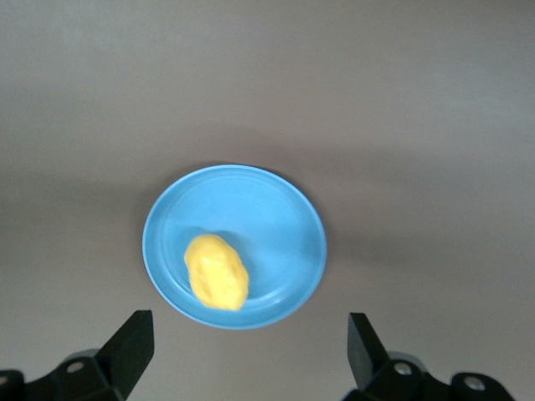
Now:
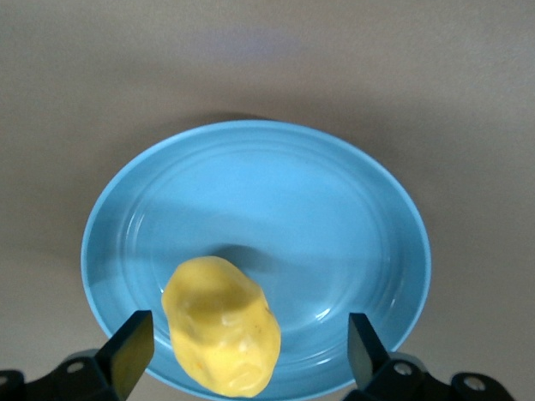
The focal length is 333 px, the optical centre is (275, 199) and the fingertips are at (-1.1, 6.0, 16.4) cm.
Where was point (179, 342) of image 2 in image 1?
[194, 277]
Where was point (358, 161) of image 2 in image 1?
[285, 186]
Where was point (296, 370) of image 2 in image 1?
[263, 307]
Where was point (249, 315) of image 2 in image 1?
[229, 261]
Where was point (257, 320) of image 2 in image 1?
[234, 264]
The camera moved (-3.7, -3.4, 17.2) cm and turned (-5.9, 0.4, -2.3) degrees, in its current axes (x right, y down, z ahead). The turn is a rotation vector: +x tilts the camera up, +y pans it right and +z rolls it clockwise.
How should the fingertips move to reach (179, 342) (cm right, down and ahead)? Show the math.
Same point in image 1: (194, 277)
Lens distortion: small
Without the rotation = (194, 277) rotated by (5.9, -0.4, 2.3) degrees = (191, 238)
Parallax in y = 238 - 342 = -104 px
Pixels from centre = 238 - 199 = 39 px
Depth = (focal length * move down - pixels from centre * move ahead) / parallax = (333 * (-3.4) - 39 * 17.2) / (-104) = (-1132.2 - 670.8) / (-104) = -1803 / (-104) = 17.3 cm
Right of the camera = (x - centre x) * depth / focal length = (179 - 275) * 17.3 / 333 = -5.0 cm
Down from the camera = (y - centre y) * depth / focal length = (342 - 199) * 17.3 / 333 = 7.4 cm
From the fingertips = (right, down, depth) - fingertips = (-5.0, 7.4, 17.3) - (-1.1, 6.0, 16.4) = (-3.9, 1.4, 0.9) cm
Between the fingers? maybe
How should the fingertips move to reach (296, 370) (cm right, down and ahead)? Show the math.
Same point in image 1: (263, 307)
Lens distortion: small
Without the rotation = (263, 307) rotated by (5.9, -0.4, 2.3) degrees = (257, 270)
Parallax in y = 270 - 370 = -100 px
Pixels from centre = 270 - 199 = 71 px
Depth = (focal length * move down - pixels from centre * move ahead) / parallax = (333 * (-3.4) - 71 * 17.2) / (-100) = (-1132.2 - 1221.2) / (-100) = -2353.4 / (-100) = 23.5 cm
Right of the camera = (x - centre x) * depth / focal length = (296 - 275) * 23.5 / 333 = 1.5 cm
Down from the camera = (y - centre y) * depth / focal length = (370 - 199) * 23.5 / 333 = 12.1 cm
From the fingertips = (right, down, depth) - fingertips = (1.5, 12.1, 23.5) - (-1.1, 6.0, 16.4) = (2.6, 6.1, 7.1) cm
Between the fingers? no
